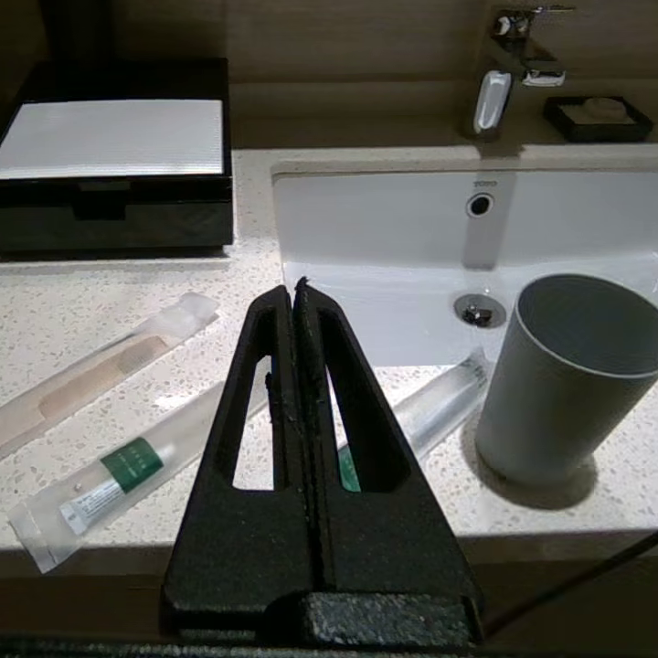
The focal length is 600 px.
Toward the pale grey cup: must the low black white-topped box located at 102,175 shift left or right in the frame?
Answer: Right
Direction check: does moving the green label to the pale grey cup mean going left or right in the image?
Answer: Right
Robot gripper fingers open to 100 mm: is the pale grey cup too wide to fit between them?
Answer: No
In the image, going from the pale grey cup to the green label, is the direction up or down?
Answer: Down
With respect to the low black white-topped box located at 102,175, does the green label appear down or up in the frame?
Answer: Down
